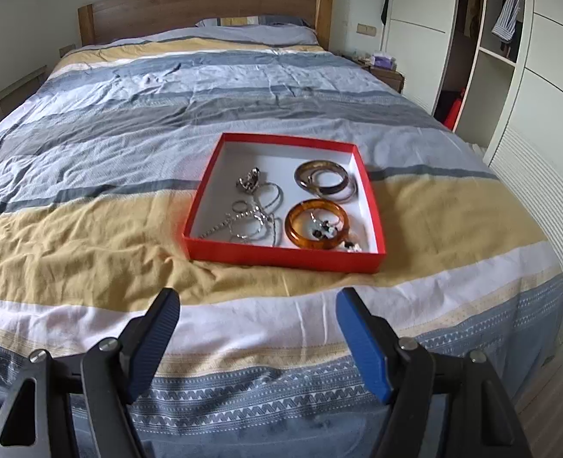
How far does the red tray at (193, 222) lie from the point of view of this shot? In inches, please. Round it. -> 11 inches.
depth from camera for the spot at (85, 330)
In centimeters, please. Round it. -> 19 centimeters.
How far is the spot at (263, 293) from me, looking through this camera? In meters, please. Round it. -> 0.25 meters.
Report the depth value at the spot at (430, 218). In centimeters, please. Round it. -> 33 centimeters.
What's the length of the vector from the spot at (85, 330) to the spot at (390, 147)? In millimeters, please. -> 539 millimeters.
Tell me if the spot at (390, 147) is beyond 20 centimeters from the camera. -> Yes.
